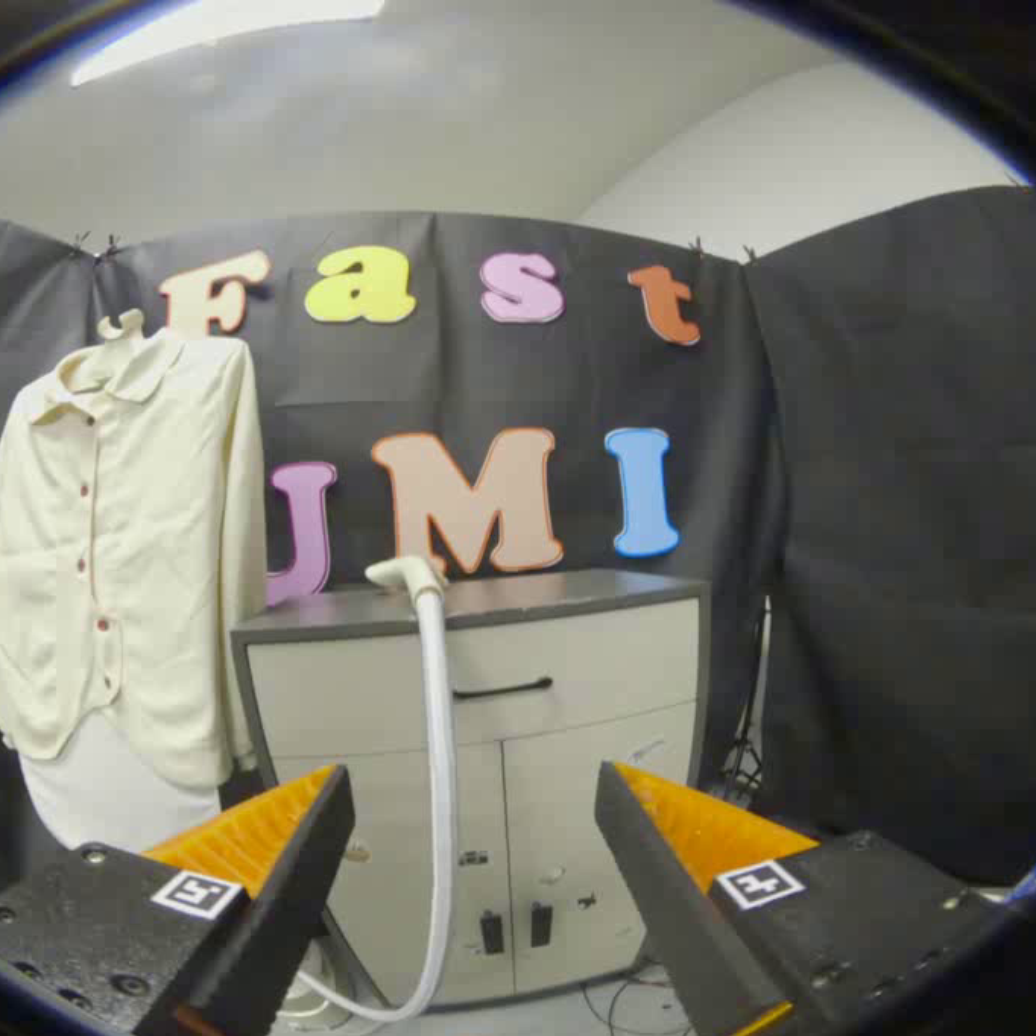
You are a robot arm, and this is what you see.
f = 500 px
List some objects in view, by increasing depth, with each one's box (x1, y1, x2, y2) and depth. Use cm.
white cabinet: [234, 570, 706, 1004], 51.1 cm
colorful letter cutout: [160, 251, 272, 337], 77.9 cm
colorful letter cutout: [304, 246, 416, 324], 86.0 cm
colorful letter cutout: [266, 462, 337, 606], 86.1 cm
colorful letter cutout: [372, 428, 564, 574], 90.2 cm
colorful letter cutout: [480, 252, 564, 324], 92.0 cm
colorful letter cutout: [627, 264, 700, 345], 98.6 cm
colorful letter cutout: [605, 427, 681, 557], 100.9 cm

